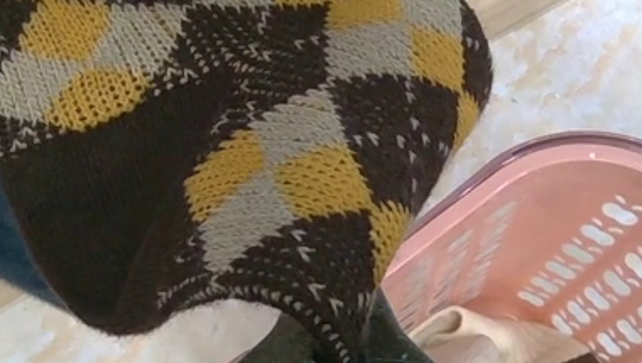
Along the camera's viewing axis, the point at (267, 130) is 4.4 in out.
From the lens, the point at (311, 205) is about 4.2 in away.
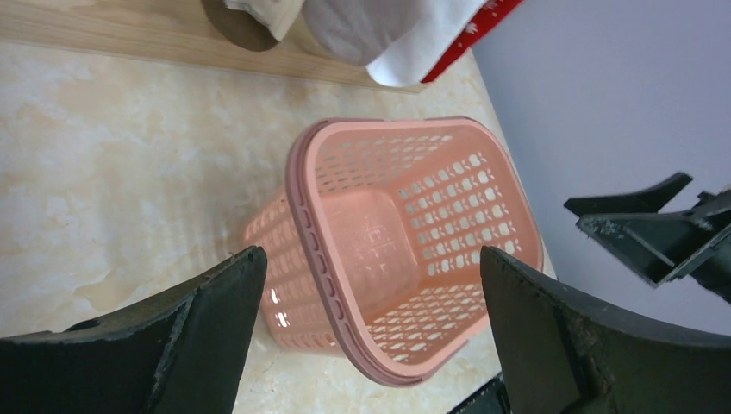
Along the camera's viewing axis, the point at (424, 255) is 20.3 in out.
From the lens, the point at (517, 286) is about 4.3 in away.
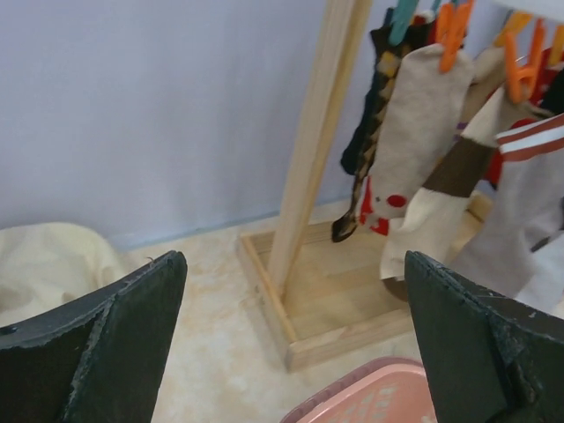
Along the camera's viewing axis, the point at (117, 115) is 21.6 in out.
From the lens, the point at (475, 343) is about 3.5 in away.
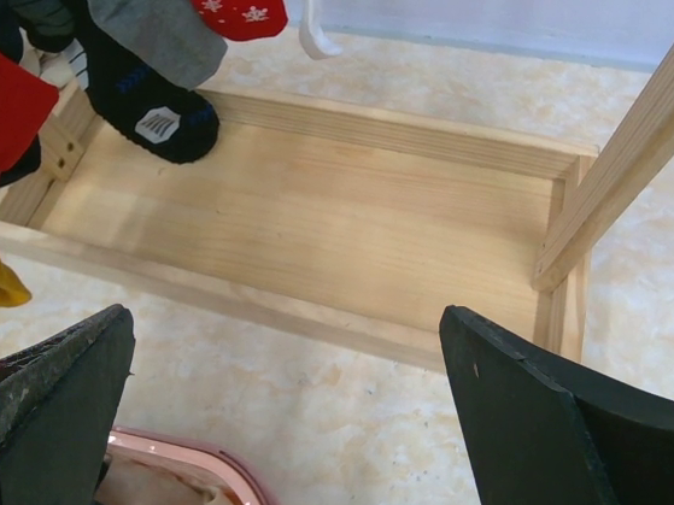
Along the camera's viewing axis, the point at (247, 410) is 17.8 in out.
From the lens, the point at (147, 306) is about 19.7 in away.
